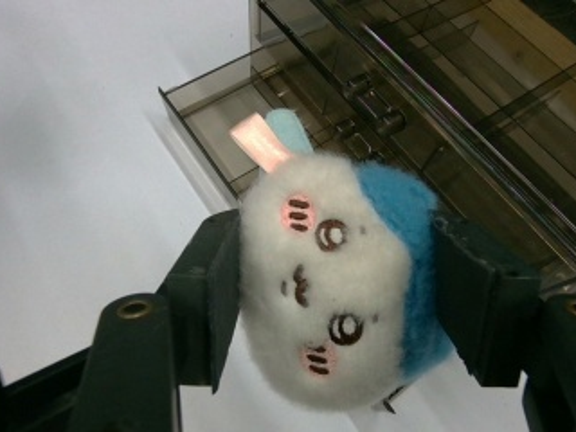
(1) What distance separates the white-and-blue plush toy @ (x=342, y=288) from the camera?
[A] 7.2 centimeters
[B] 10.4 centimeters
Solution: [A] 7.2 centimeters
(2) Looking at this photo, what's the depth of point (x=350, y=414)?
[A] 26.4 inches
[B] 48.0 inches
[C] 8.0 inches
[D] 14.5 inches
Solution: [C] 8.0 inches
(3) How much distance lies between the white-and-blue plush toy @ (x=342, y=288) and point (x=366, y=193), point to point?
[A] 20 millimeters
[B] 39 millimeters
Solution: [A] 20 millimeters
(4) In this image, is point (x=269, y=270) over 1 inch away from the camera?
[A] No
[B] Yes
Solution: [B] Yes
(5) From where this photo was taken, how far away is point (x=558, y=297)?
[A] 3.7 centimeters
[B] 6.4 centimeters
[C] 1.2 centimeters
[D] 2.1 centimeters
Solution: [B] 6.4 centimeters
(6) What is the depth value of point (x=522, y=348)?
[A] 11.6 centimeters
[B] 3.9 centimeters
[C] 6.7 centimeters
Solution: [C] 6.7 centimeters
